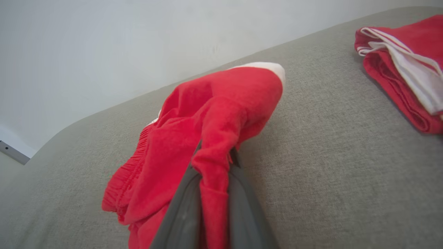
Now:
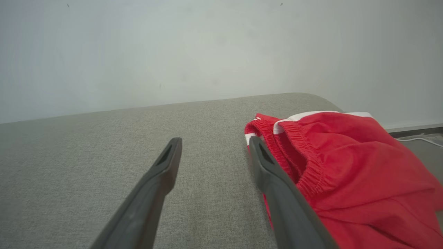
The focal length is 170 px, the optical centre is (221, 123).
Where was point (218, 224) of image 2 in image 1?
[352, 156]
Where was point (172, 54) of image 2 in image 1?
[222, 8]
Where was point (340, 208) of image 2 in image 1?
moved
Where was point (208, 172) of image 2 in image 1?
[313, 106]
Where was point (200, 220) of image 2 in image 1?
[325, 154]
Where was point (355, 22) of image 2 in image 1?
out of view
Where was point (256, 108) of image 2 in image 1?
[344, 34]
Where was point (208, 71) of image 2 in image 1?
[264, 16]
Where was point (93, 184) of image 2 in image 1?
hidden
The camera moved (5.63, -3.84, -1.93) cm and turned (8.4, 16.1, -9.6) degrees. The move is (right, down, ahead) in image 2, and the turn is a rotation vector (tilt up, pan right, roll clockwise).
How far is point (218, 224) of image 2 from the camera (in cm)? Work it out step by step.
In image 1: (352, 156)
Lens distortion: small
Without the rotation = (352, 156) rotated by (-8.4, -16.1, 9.6) degrees = (284, 192)
Shift in x = 284 − 218 = 66 px
Pixels from centre = 284 − 221 = 63 px
Depth = (focal length × move right − pixels from centre × move ahead) ÷ shift = (170 × 5.63 − 63 × (-1.93)) ÷ 66 = (957.1 − (-121.59)) ÷ 66 = 1078.69 ÷ 66 = 16.3 cm
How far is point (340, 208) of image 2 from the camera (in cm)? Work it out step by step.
In image 1: it moved, so can't triangulate
Depth by eye ≈ 12.6 cm
